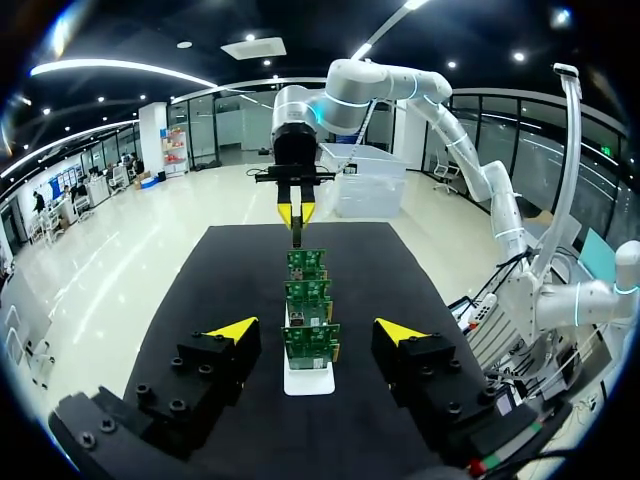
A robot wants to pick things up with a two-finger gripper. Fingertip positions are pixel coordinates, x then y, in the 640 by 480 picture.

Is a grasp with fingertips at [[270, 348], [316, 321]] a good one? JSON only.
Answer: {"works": true}

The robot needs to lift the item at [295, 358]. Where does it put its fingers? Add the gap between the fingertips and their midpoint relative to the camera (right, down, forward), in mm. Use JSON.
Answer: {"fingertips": [[274, 341], [344, 329]], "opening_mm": 87, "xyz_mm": [-15, 112, 237]}

